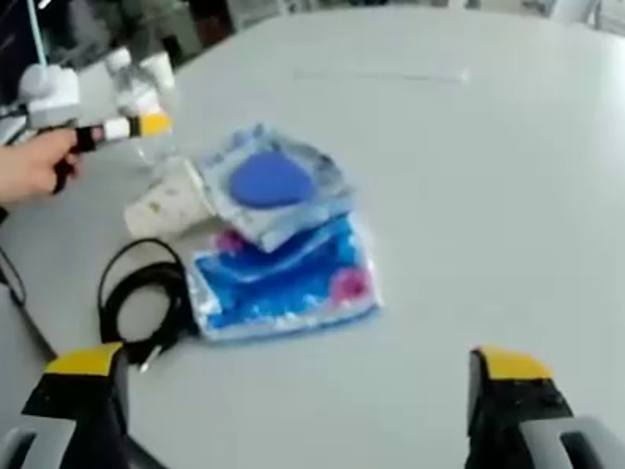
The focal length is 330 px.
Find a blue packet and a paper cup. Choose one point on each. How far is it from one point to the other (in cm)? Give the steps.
Blue packet: at (314, 285), depth ≈ 24.5 cm
Paper cup: at (174, 206), depth ≈ 29.7 cm
Offset across the image ≈ 14.0 cm
Depth offset = 29.7 − 24.5 = 5.2 cm
Straight-line distance = √(offset across the image² + depth offset²) = √(14.0² + 5.2²) = 14.9 cm
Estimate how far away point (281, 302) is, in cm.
24.0
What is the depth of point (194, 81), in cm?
73.2
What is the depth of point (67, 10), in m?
3.505
